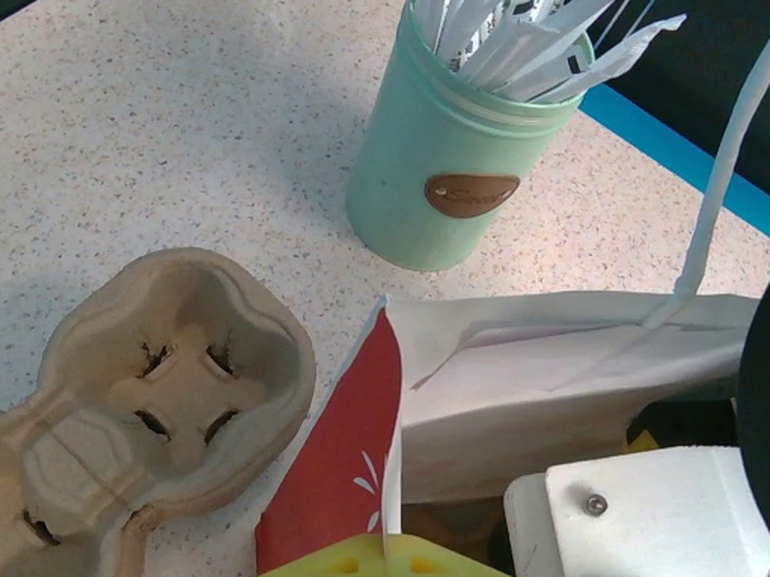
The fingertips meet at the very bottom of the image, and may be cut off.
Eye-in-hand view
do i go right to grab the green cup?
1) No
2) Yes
2)
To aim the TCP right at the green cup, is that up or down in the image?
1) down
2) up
2)
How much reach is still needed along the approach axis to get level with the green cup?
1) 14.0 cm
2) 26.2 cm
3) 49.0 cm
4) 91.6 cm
2)
